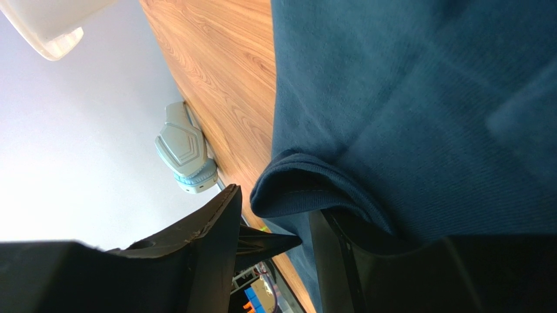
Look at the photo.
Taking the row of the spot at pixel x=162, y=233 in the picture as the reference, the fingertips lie above it.
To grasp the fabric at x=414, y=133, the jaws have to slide right.
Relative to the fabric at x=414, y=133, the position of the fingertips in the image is lower.
